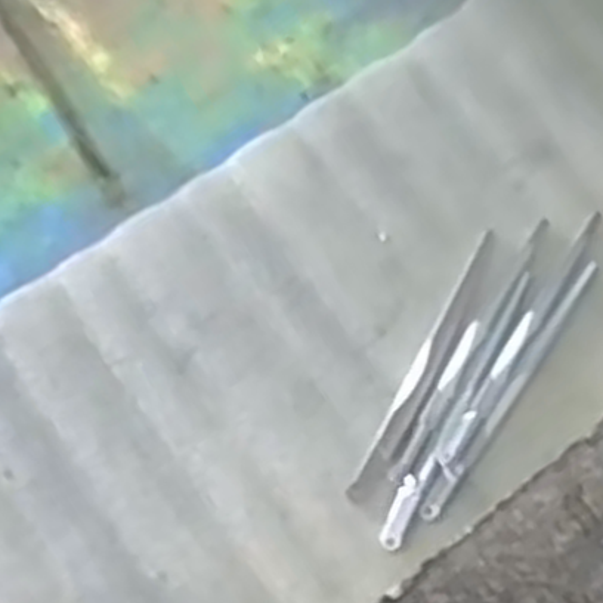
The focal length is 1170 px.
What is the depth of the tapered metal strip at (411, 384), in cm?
38.3
